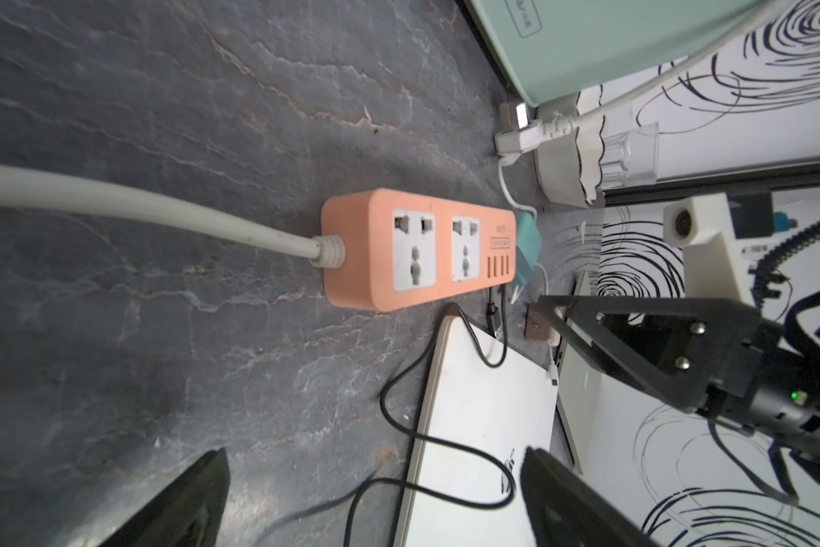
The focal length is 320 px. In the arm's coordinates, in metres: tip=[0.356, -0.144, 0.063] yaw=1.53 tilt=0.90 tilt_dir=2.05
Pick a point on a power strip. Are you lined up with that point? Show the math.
Power strip: at (427, 249)
Where the gripper would land if lowered vertically: (275, 406)
Error right in the picture ~ 0.066 m
Error up in the picture ~ 0.062 m
Picture right, in the arm's axes = (cos(yaw), sin(yaw)) = (cos(1.53), sin(1.53)) = (0.041, 0.999)
Picture up, in the arm's axes = (-sin(yaw), cos(yaw)) = (-0.999, 0.041)
Move = error right * picture right + error up * picture up = 0.066 * (0.041, 0.999) + 0.062 * (-0.999, 0.041) = (-0.059, 0.068) m
Goal = tip + move = (0.356, -0.144) + (-0.059, 0.068) = (0.297, -0.076) m
Distance to move = sqrt((-0.059)**2 + 0.068**2) = 0.090 m
Lined up (within 0.02 m)? 0.090 >= 0.02, so no
